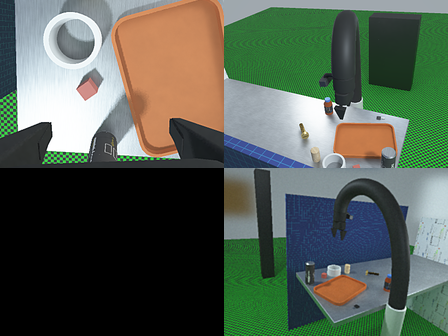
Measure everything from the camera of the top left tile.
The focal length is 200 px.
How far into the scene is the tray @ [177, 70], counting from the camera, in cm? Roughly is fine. The depth is 39 cm.
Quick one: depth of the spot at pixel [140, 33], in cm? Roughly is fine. The spot at pixel [140, 33] sits about 37 cm away.
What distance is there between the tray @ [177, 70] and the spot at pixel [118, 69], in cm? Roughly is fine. Best guess: 11 cm.
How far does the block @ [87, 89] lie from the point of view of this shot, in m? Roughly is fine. I'd say 0.38 m.
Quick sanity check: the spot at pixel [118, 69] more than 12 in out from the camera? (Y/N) Y
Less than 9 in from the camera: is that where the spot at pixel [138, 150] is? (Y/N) N
